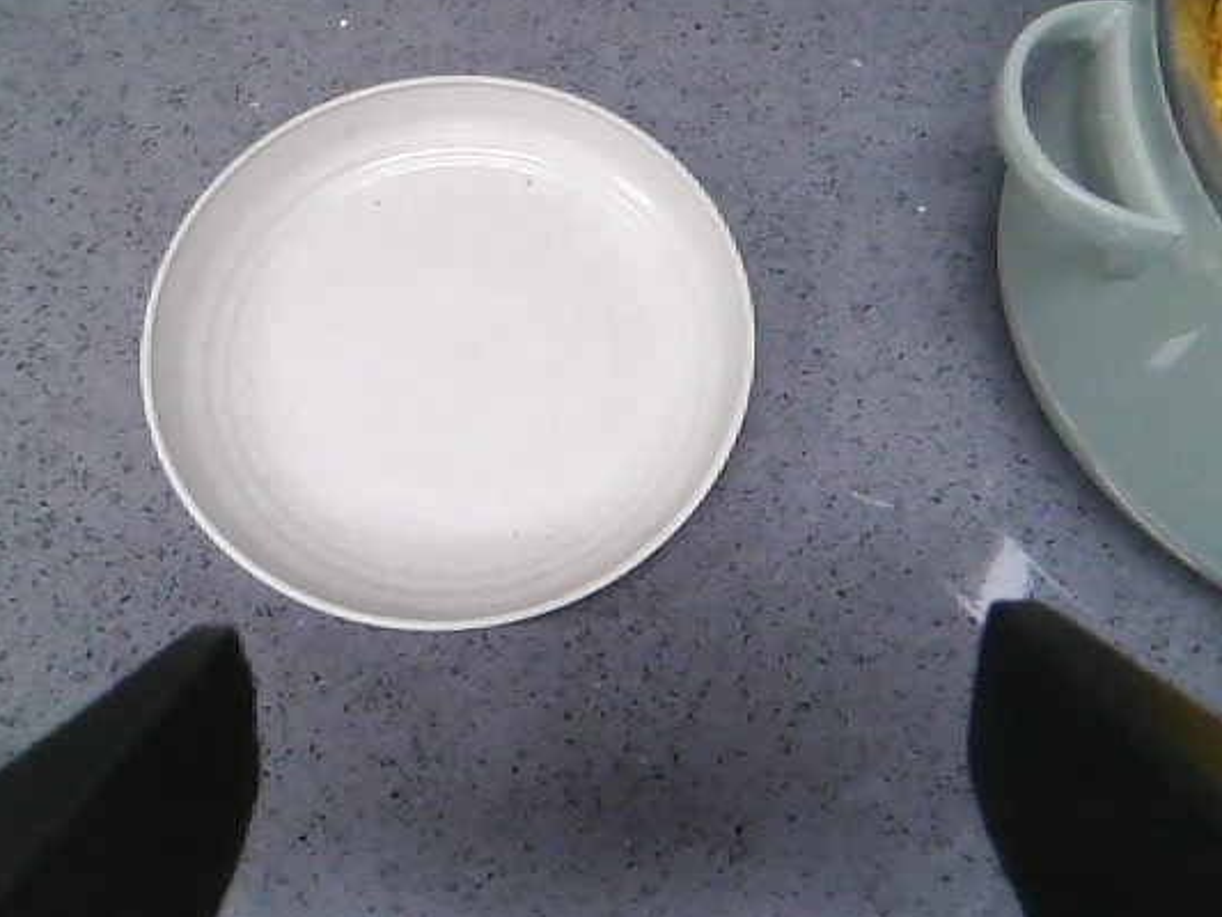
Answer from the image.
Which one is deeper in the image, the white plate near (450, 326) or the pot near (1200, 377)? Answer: white plate
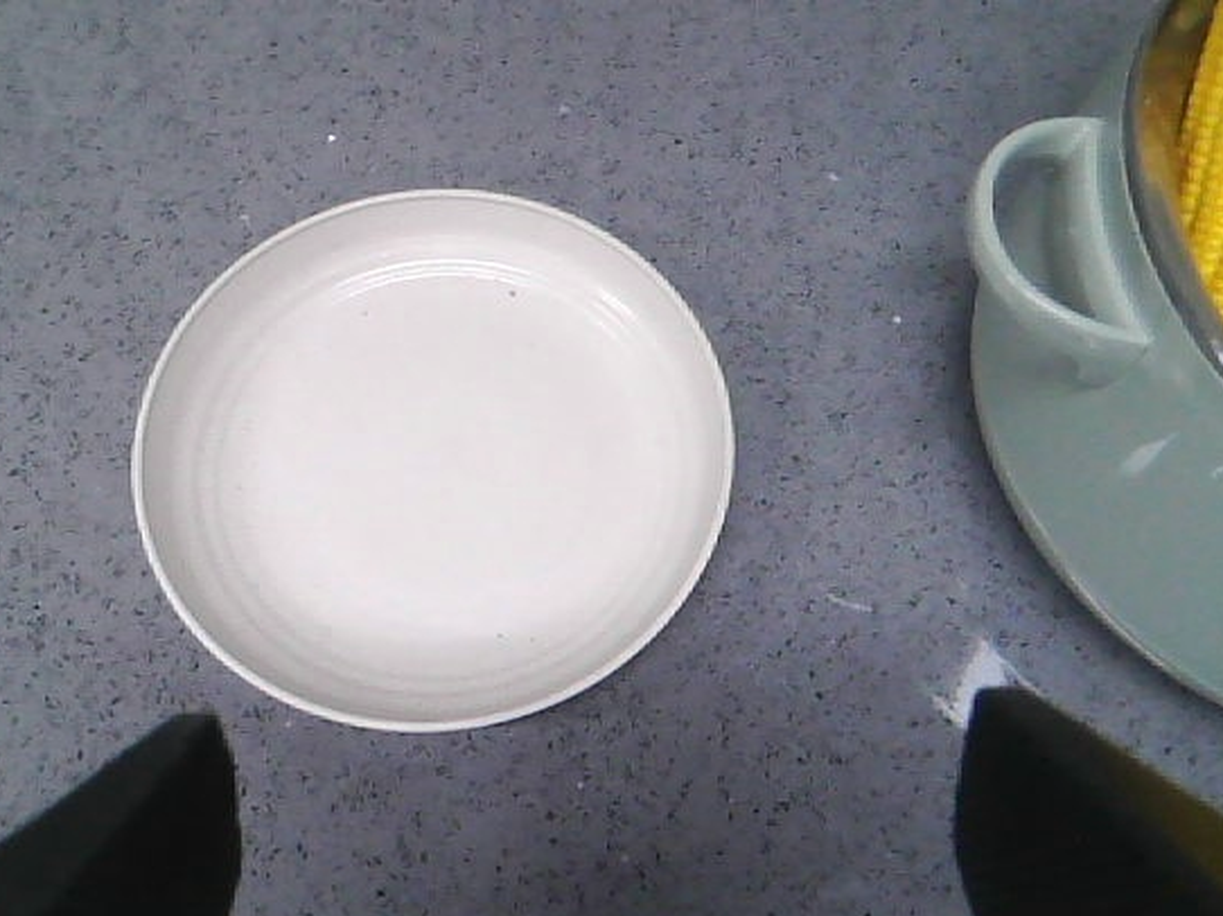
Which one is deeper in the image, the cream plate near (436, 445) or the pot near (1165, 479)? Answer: cream plate
